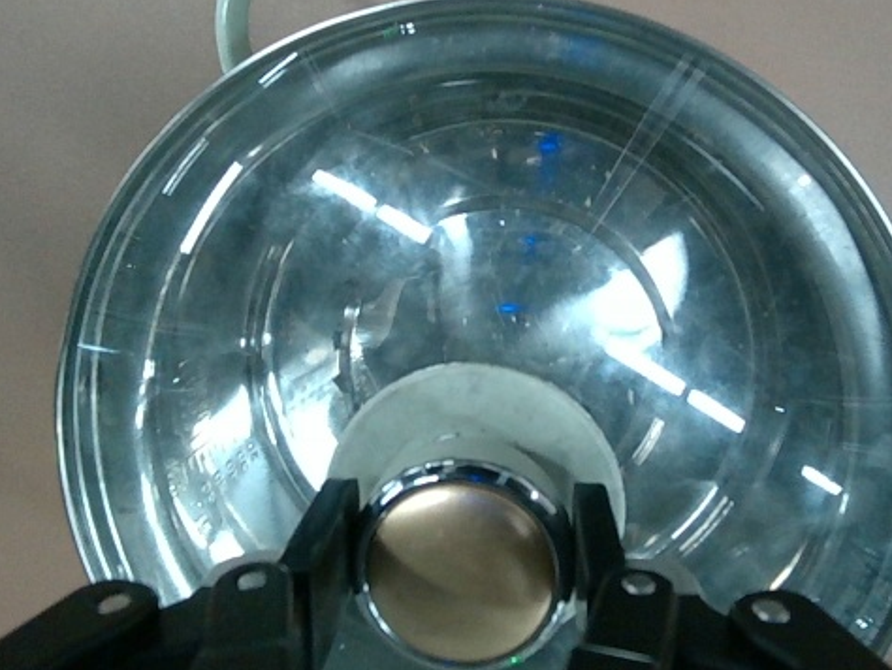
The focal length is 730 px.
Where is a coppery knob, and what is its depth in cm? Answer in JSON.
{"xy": [463, 565], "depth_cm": 13.9}
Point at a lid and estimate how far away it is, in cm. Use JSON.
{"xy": [524, 245], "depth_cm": 29.3}
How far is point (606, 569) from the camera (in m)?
0.12
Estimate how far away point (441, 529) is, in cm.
13.9
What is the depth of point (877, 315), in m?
0.20
